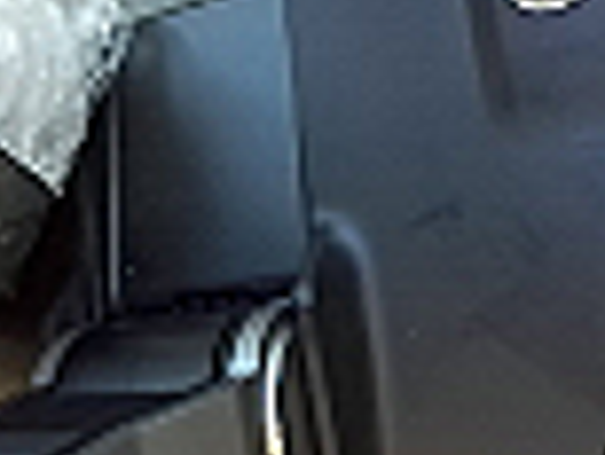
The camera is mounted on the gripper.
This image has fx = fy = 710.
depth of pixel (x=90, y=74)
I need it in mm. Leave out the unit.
550

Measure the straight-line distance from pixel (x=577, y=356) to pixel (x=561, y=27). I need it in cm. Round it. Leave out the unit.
20

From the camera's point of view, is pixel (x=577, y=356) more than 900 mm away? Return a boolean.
false

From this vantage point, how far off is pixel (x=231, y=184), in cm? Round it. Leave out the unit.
56

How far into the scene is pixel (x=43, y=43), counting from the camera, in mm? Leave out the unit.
480

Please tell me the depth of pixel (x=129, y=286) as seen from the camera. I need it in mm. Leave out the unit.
584

